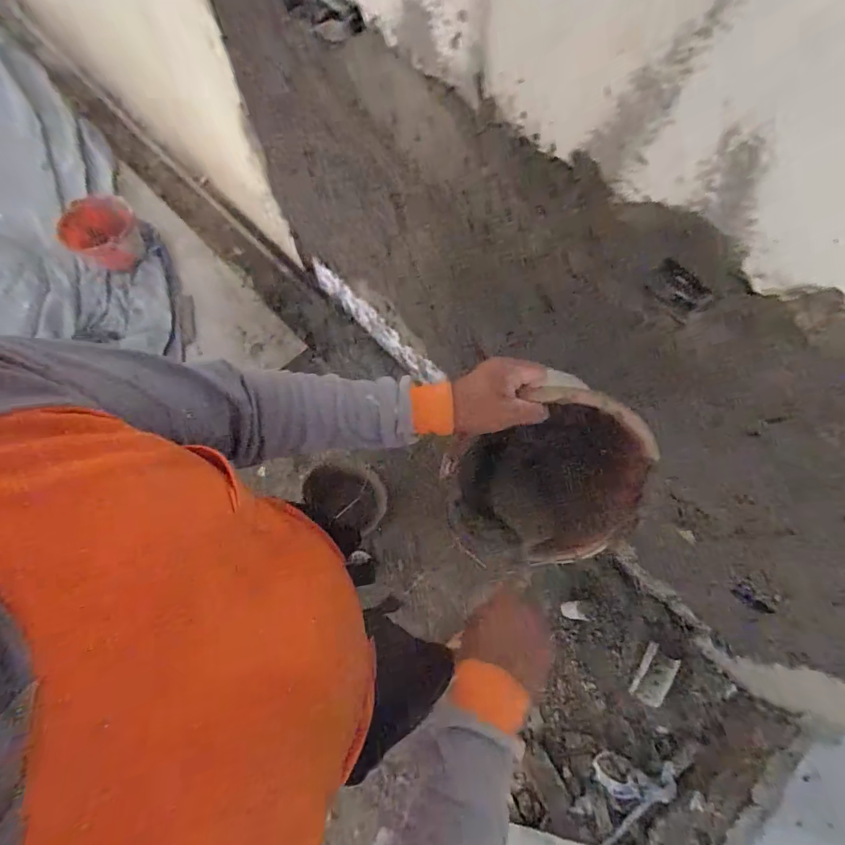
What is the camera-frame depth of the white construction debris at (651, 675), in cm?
121.6
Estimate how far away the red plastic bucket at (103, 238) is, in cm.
147.8
